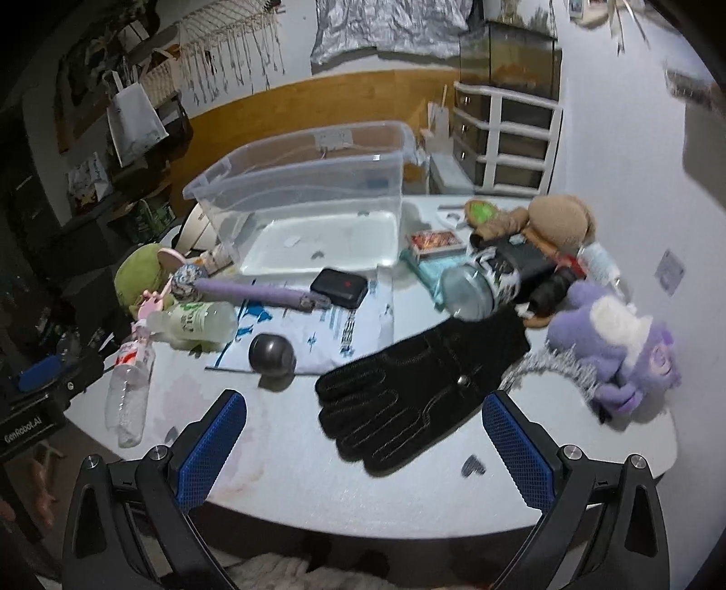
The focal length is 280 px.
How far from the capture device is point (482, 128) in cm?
53.1

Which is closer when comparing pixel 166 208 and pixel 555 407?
pixel 555 407

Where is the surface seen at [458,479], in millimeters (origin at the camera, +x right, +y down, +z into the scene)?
(97, 176, 244)

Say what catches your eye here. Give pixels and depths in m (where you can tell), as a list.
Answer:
- purple plush (622,349)
- black case (338,287): 0.416 m
- black glove (418,390): 0.294 m
- water bottle (129,390)
- clear plastic bin (290,181)
- green-labelled bottle (199,320): 0.364 m

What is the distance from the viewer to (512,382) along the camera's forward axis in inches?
11.92

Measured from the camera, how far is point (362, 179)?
0.348m

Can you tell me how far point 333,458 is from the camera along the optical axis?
277 millimetres

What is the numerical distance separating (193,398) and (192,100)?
1392mm

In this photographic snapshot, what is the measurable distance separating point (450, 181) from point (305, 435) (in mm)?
716

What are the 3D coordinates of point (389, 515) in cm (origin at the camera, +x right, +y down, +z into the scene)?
(2.4, 20.6, 22.8)

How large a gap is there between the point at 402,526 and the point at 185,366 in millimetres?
389

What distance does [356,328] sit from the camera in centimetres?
38.5

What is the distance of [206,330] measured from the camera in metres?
0.366

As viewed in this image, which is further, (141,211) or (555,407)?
(141,211)

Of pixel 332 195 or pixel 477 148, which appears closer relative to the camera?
pixel 332 195

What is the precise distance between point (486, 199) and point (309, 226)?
0.449m

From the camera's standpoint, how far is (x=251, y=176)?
0.334 metres

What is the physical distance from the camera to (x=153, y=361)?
388mm
